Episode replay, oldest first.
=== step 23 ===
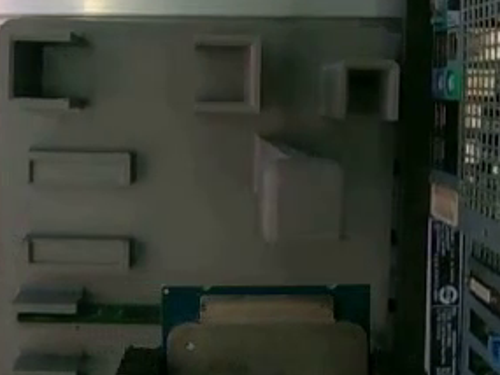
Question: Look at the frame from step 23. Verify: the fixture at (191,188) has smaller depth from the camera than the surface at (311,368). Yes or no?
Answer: no

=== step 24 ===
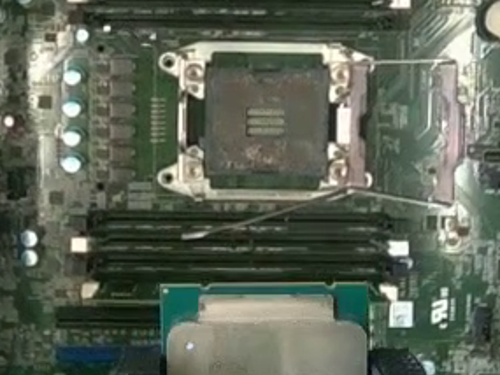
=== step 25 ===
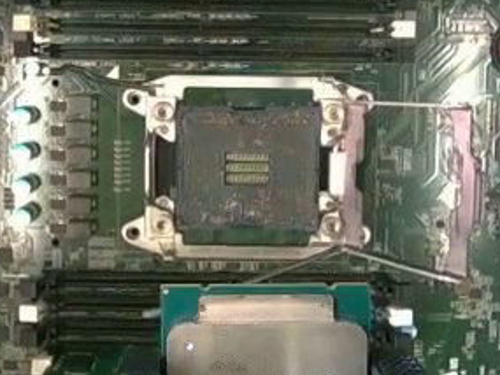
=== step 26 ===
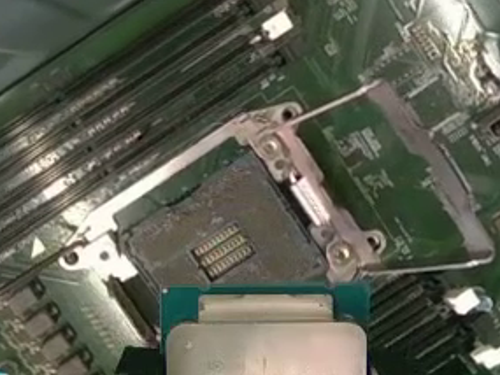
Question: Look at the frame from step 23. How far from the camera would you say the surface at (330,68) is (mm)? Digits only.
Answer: 355

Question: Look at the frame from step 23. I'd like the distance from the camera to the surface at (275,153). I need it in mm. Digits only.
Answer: 312

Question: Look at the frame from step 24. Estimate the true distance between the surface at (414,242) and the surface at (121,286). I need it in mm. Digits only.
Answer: 145

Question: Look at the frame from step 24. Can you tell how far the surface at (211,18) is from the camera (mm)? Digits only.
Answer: 326

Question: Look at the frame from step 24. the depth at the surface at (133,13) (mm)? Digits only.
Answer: 323

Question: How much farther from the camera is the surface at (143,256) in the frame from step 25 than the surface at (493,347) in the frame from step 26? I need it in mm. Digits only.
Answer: 47

